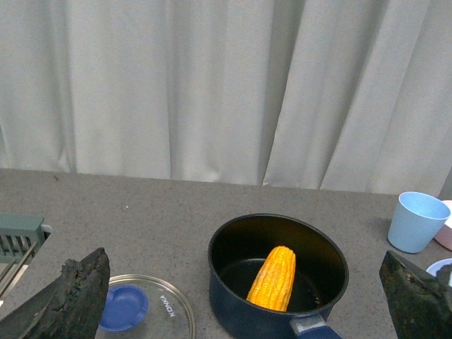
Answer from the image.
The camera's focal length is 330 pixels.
<question>in gripper-cam coordinates, is the pot seen at (278, 333) an up move or a down move?</question>
<answer>down</answer>
<question>Compute the lateral displacement of the pot seen at (278, 333) from the center of the fingertips. Answer in inches. Just the number. Use signs: + is left.</question>
<answer>-2.4</answer>
<question>The pot seen at (278, 333) — how far ahead of the fingertips along the approach axis? Answer in inches. Just the number.</question>
<answer>6.1</answer>
